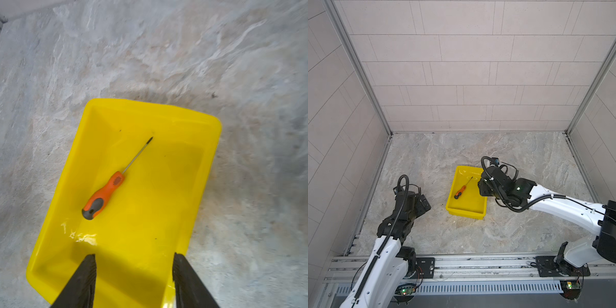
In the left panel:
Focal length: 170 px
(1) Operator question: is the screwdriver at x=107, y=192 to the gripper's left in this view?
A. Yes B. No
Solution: A
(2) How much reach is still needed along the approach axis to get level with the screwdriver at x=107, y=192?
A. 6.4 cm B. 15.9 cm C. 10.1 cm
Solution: B
